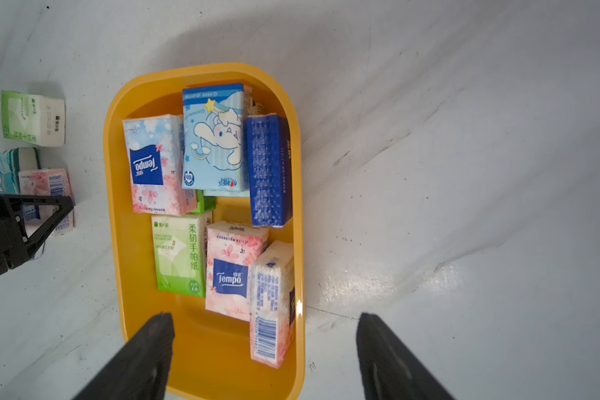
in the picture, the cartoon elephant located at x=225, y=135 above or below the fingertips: above
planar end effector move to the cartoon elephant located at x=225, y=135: left: 3 cm, then up: 3 cm
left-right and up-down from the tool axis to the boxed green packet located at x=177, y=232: left: 8 cm, then down: 7 cm
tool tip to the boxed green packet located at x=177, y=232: 17 cm
